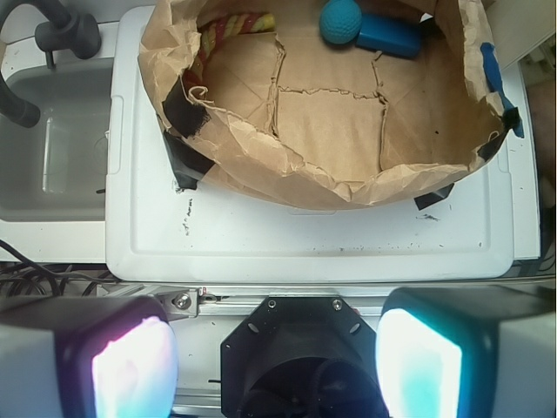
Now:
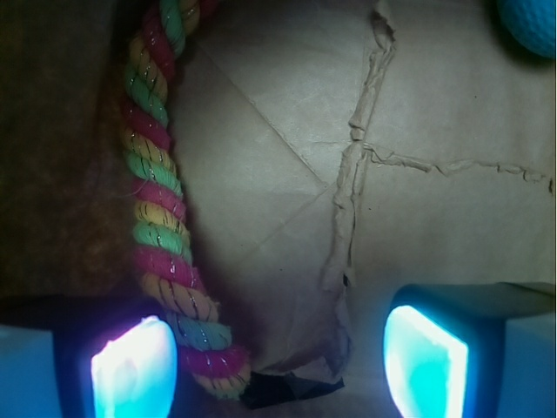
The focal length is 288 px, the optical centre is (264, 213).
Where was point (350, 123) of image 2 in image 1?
[271, 77]
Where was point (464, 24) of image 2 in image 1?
[310, 43]
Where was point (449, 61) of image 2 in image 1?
[305, 55]
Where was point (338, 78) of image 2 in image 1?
[265, 64]
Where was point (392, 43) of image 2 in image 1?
[284, 50]
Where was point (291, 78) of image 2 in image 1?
[248, 64]
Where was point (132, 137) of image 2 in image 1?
[190, 82]
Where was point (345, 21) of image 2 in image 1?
[267, 45]
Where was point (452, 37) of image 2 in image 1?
[306, 47]
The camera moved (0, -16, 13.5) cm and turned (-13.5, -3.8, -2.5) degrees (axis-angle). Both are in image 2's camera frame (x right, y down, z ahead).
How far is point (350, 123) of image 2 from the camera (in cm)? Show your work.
In image 1: (271, 77)
Lens distortion: small
Corrected for the turn = (271, 77) rotated by (13.5, 3.8, 2.5) degrees = (301, -18)
Shift in y = -18 - 123 = -141 px
Pixels from centre = -18 - 213 = -231 px
Depth = (focal length * move down - pixels from centre * move ahead) / shift = (288 * (-16) - (-231) * 13.5) / (-141) = (-4608 - (-3118.5)) / (-141) = -1489.5 / (-141) = 10.6 cm
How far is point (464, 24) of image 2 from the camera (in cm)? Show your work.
In image 1: (310, 43)
Lens distortion: too large to triangulate
Depth ≈ 9.4 cm
